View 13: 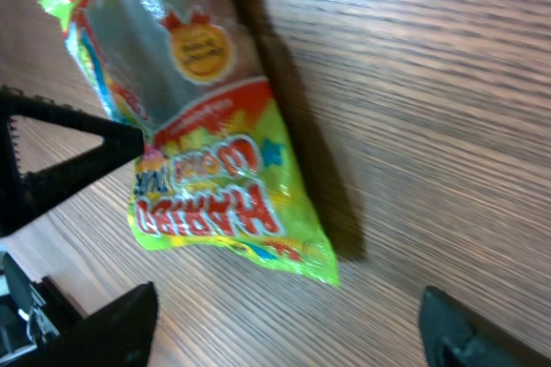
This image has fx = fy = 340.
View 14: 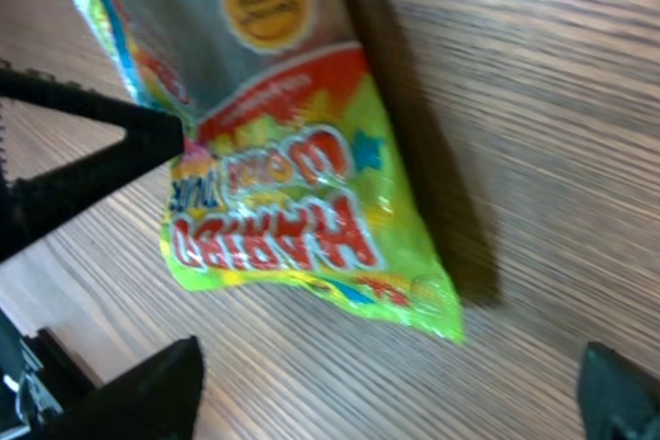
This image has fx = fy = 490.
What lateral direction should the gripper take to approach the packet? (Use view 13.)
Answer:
Left.
